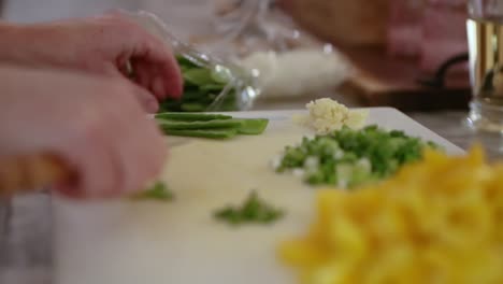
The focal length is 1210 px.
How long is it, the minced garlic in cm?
5.5
